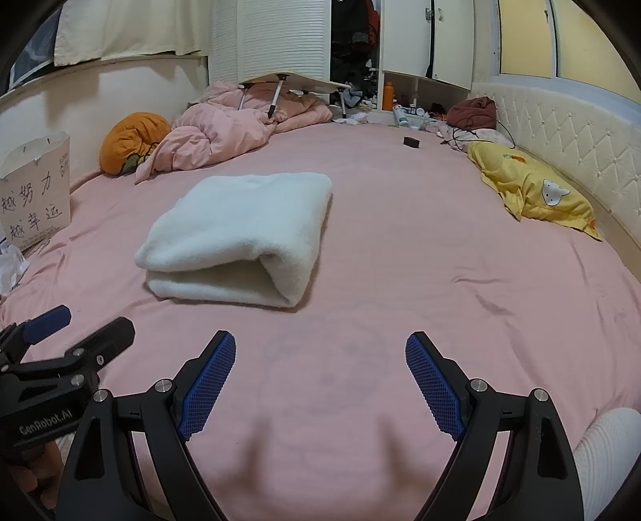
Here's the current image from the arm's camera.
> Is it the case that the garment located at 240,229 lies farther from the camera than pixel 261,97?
No
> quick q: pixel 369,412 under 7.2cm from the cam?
No
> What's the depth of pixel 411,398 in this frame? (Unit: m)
0.177m
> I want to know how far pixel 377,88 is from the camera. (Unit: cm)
129.4cm
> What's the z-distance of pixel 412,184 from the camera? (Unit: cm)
53.3cm
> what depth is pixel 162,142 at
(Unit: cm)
58.9cm
